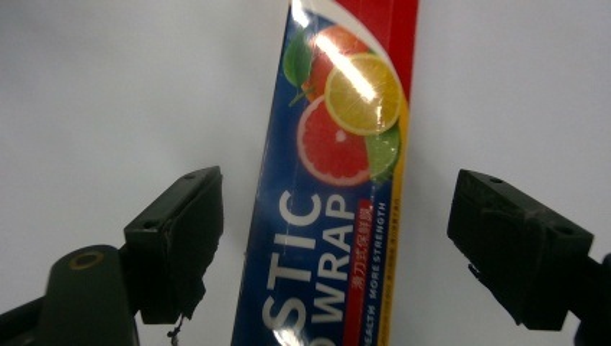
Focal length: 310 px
Question: How far does the camera sit from the spot at pixel <567, 58> (mm)? Roughly is fine.
Answer: 191

Question: Which sits further from the lens, the spot at pixel <247, 82> or the spot at pixel <307, 196>?
Answer: spot at pixel <247, 82>

Question: Find the distance between the spot at pixel <260, 264> and the camera. Answer in mm. Roughly is fine.
Answer: 102

Question: How far is the spot at pixel <28, 55> from me, looking through this camera (mm)? Roughly is fine.
Answer: 162

Question: Is the distance from the camera to the spot at pixel <128, 133> greater than the distance to the spot at pixel <409, 33>? Return a boolean.
Answer: True

Question: From the spot at pixel <567, 58>, how far is the spot at pixel <28, 55> (mm)? Roughly is fine.
Answer: 306

